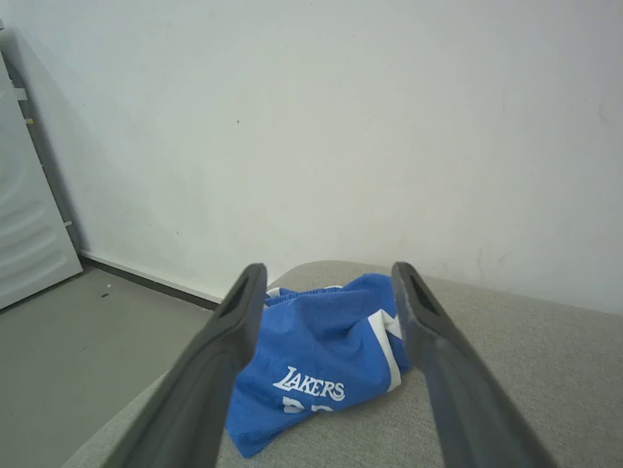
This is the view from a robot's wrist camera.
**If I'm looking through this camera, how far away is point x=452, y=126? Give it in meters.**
0.482 m

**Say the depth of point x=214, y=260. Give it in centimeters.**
101.6 cm

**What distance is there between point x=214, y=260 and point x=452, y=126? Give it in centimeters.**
78.5 cm

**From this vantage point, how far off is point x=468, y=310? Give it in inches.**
14.7 in

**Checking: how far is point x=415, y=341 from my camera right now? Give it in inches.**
3.1 in

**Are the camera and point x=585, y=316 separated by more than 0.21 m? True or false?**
true

